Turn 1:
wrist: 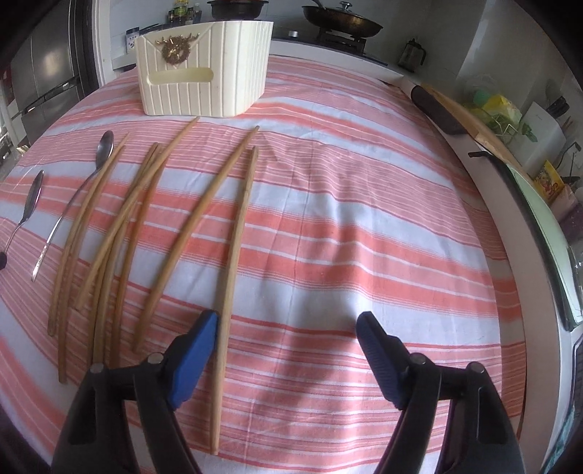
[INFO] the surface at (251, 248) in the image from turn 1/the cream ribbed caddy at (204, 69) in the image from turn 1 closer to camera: surface at (251, 248) in the image from turn 1
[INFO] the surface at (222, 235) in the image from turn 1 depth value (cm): 14.4
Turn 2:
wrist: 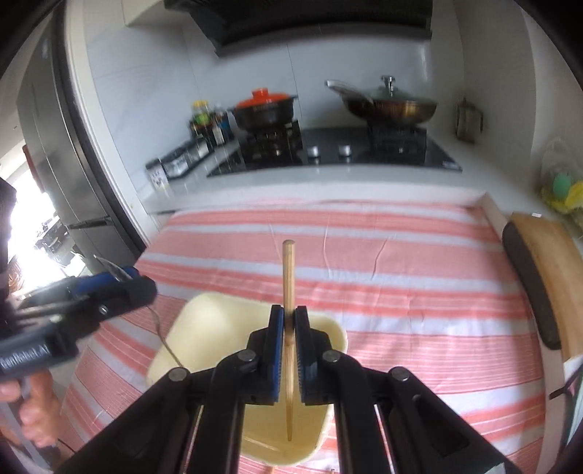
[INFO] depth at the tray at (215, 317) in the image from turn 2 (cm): 21.2
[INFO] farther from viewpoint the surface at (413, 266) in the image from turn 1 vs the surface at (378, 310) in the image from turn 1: surface at (413, 266) in the image from turn 1
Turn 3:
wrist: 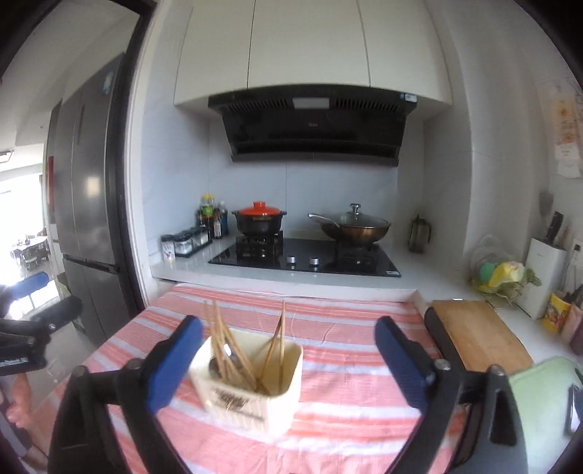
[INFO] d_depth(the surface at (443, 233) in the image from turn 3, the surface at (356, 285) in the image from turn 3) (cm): 13.3
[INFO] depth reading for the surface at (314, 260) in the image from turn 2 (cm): 38.7
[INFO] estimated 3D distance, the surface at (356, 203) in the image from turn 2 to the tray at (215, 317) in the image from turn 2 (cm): 39.5
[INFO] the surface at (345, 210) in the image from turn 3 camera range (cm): 117.7
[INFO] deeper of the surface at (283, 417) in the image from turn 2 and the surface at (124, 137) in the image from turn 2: surface at (124, 137) in the image from turn 2
